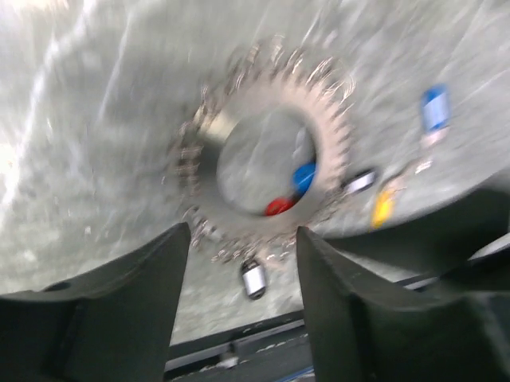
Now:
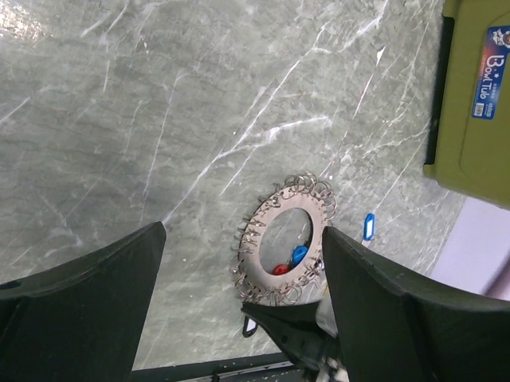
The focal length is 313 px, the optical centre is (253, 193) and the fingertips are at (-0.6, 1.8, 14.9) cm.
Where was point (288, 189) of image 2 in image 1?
[239, 79]
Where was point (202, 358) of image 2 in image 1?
[195, 334]
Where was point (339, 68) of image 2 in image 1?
out of view
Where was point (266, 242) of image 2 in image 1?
[232, 173]
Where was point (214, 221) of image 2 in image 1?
[112, 162]
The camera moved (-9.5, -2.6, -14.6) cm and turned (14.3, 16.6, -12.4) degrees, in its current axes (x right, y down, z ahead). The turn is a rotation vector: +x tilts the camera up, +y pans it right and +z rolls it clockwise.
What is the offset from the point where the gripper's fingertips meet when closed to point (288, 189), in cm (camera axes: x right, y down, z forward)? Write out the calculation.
Same point in image 1: (239, 79)
Lens distortion: small
Corrected for the turn = (239, 79) rotated by (-14.3, -16.6, 12.4) degrees = (165, 148)
Shift in x = 165 - 288 = -123 px
Pixels from centre = 165 - 253 = -88 px
Depth = (focal length × move right - pixels from centre × move ahead) / shift = (313 × (-9.5) - (-88) × (-14.6)) / (-123) = (-2973.5 - 1284.8) / (-123) = -4258.3 / (-123) = 34.6 cm
Right of the camera = (x - centre x) × depth / focal length = (288 - 253) × 34.6 / 313 = 3.9 cm
Down from the camera = (y - centre y) × depth / focal length = (189 - 193) × 34.6 / 313 = -0.4 cm
Offset = (right, down, depth) - fingertips = (3.9, -0.4, 34.6) - (-0.6, 1.8, 14.9) = (4.5, -2.2, 19.7) cm
Would closing now pinch that exact spot? no
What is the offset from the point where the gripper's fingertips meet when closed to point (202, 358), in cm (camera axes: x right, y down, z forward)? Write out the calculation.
Same point in image 1: (195, 334)
Lens distortion: small
Corrected for the turn = (195, 334) rotated by (-14.3, -16.6, 12.4) degrees = (22, 437)
Shift in x = 22 - 202 = -180 px
Pixels from centre = 22 - 253 = -231 px
Depth = (focal length × move right - pixels from centre × move ahead) / shift = (313 × (-9.5) - (-231) × (-14.6)) / (-180) = (-2973.5 - 3372.6) / (-180) = -6346.1 / (-180) = 35.3 cm
Right of the camera ≈ -5.8 cm
Down from the camera ≈ 18.9 cm
Offset = (right, down, depth) - fingertips = (-5.8, 18.9, 35.3) - (-0.6, 1.8, 14.9) = (-5.2, 17.1, 20.4) cm
Would closing now pinch that exact spot? no
